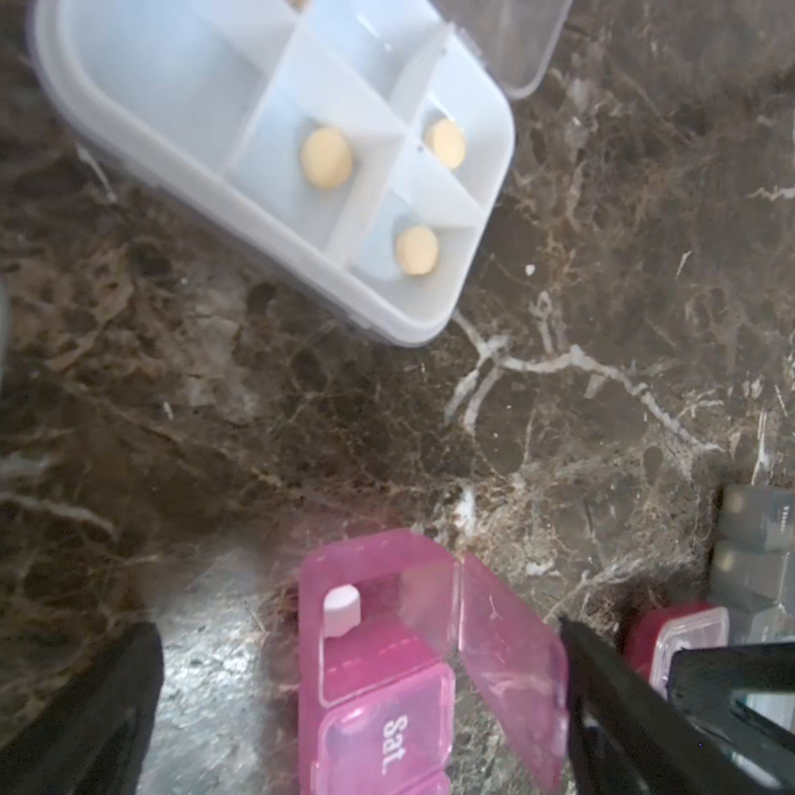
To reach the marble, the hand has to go right.
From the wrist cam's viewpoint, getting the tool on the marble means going up.
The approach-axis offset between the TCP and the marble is 12.1 cm.
